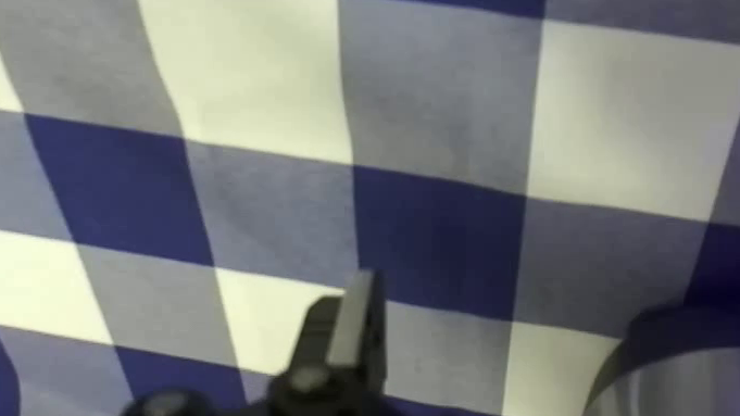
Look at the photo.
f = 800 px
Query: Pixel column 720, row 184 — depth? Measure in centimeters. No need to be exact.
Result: Pixel column 720, row 184 sits about 18 cm away.
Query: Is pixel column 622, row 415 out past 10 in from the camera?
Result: No.
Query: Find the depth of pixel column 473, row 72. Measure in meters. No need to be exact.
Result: I'd say 0.18 m.
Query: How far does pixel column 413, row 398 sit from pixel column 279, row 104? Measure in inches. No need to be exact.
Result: They're about 4 in apart.
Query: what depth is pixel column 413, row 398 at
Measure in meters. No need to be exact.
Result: Its depth is about 0.26 m.
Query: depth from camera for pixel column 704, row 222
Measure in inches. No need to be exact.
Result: It's roughly 7 in from the lens.
